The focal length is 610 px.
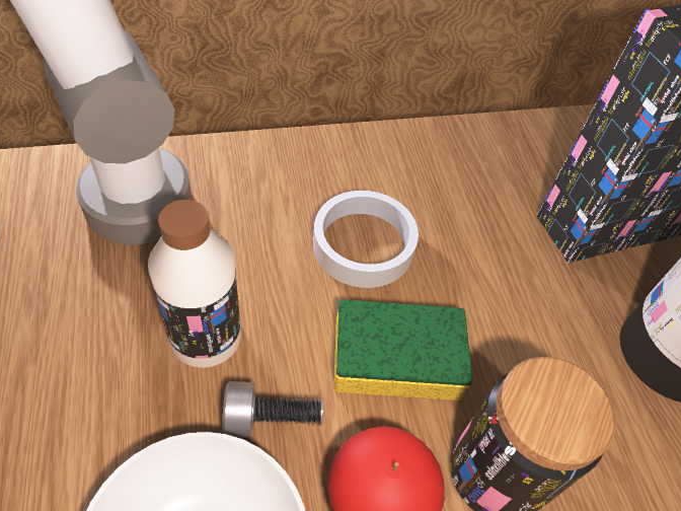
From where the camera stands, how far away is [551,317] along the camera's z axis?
1.711ft

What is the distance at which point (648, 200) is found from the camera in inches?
20.14

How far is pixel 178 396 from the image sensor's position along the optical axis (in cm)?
45.0

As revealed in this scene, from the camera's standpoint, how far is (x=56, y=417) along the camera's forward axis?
433mm

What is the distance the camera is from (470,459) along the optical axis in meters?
0.388

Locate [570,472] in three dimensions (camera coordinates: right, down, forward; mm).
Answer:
(124, 118, 336)

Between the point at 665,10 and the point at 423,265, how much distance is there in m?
0.258

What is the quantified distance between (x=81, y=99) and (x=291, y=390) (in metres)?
0.255

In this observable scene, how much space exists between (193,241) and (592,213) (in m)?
0.332

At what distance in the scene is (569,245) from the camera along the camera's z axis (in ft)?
1.807

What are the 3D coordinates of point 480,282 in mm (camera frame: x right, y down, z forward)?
(122, 23, 538)

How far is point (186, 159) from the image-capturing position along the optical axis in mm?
597

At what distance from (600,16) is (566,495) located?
77.3 cm

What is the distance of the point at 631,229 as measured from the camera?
21.47 inches

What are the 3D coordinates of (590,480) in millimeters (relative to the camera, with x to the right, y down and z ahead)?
(178, 160, 441)

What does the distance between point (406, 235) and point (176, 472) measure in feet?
0.901

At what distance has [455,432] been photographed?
0.453 meters
